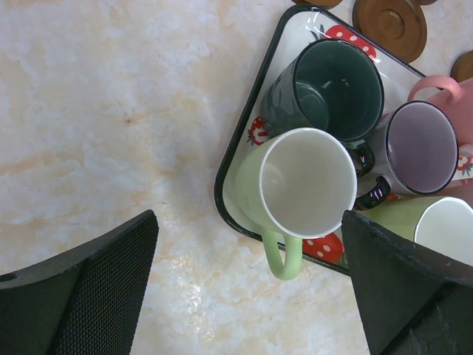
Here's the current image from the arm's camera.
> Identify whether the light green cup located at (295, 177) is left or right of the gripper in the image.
Easy: right.
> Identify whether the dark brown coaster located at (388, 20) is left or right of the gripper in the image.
Easy: right.
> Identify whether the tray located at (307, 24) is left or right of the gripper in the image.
Easy: right.
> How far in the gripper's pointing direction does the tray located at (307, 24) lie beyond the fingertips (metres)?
The tray located at (307, 24) is 0.29 m ahead.
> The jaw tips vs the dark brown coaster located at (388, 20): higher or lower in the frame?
The jaw tips are lower in the frame.
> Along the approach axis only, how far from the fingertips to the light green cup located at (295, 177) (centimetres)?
12 cm along the approach axis.
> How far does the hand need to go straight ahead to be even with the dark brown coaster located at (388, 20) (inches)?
The dark brown coaster located at (388, 20): 13 in.
